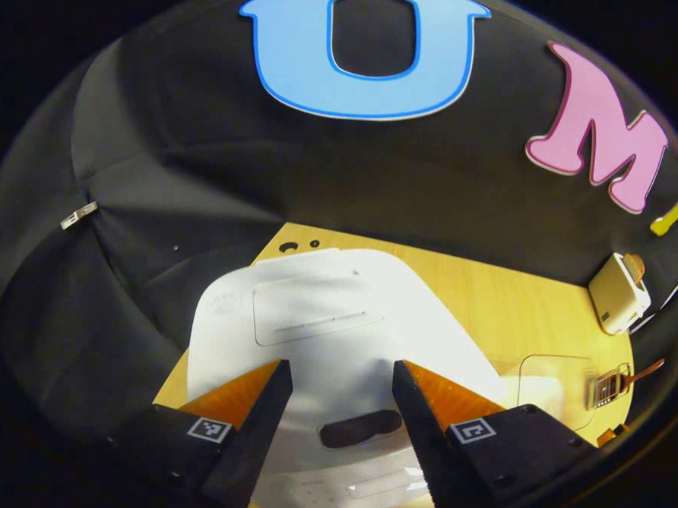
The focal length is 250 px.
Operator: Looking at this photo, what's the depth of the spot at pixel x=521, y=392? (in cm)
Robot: 26 cm
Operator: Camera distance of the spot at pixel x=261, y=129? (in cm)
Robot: 35 cm
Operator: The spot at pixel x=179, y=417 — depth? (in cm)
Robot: 6 cm
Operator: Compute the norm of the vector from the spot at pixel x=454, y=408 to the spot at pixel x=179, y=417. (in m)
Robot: 0.12 m
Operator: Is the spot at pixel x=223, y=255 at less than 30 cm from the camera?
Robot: nope
